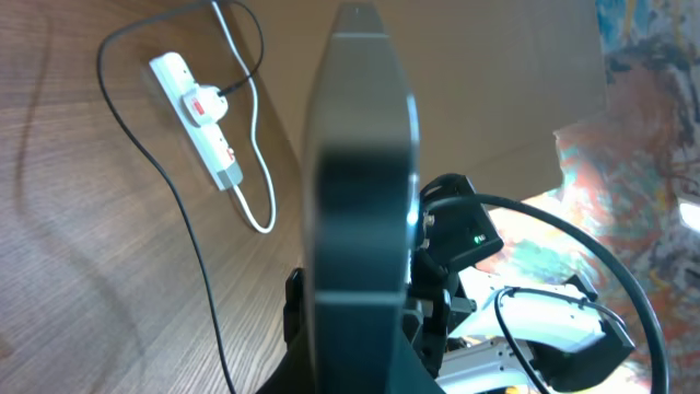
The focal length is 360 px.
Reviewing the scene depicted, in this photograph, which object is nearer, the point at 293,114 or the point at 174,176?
the point at 174,176

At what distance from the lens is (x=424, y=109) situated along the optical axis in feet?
2.875

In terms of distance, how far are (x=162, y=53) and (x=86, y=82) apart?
0.173 meters

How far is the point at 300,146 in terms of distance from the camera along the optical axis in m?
0.936

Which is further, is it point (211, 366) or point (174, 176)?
point (174, 176)

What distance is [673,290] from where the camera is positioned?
94.50 inches

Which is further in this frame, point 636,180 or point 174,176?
point 636,180

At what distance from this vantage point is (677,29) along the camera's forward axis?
77.97 inches

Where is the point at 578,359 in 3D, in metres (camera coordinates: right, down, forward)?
(0.254, 0.181, 0.394)

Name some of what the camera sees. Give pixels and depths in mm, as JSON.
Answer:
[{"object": "phone", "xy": [361, 186], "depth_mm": 48}]

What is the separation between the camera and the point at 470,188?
26.0cm

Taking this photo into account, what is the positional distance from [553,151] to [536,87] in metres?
0.171

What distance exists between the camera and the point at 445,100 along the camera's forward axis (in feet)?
2.836

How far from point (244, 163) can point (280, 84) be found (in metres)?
0.318

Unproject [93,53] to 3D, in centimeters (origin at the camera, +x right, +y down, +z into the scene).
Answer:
(-28.3, -15.9, 38.6)

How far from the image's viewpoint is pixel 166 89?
47.9 cm

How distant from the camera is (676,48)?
2006 mm

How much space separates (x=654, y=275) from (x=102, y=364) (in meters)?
3.111
